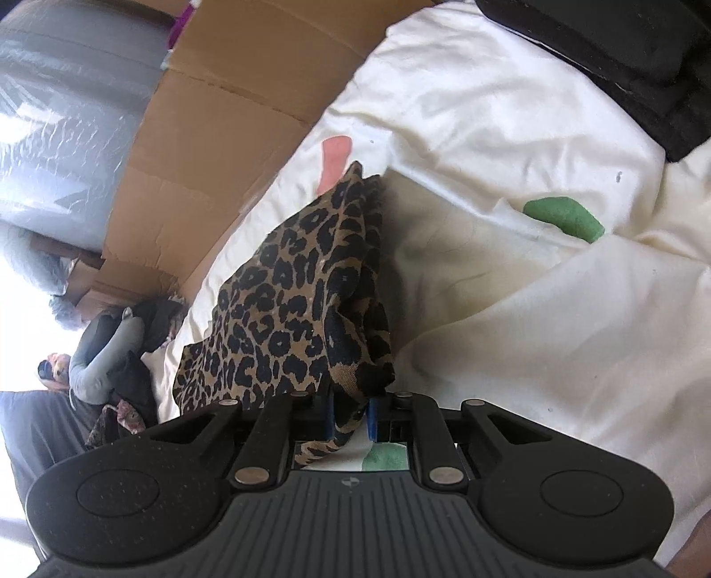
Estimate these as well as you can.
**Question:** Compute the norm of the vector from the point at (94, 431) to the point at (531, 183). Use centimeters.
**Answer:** 92.5cm

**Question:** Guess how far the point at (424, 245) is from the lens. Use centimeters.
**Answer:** 19.7cm

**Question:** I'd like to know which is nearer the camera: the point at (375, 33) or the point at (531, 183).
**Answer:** The point at (531, 183)

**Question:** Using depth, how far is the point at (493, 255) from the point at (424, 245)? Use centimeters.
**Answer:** 4.9cm

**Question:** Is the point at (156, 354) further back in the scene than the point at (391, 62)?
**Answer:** Yes

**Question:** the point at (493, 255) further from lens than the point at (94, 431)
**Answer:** No

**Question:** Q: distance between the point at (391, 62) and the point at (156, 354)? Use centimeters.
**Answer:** 64.8cm

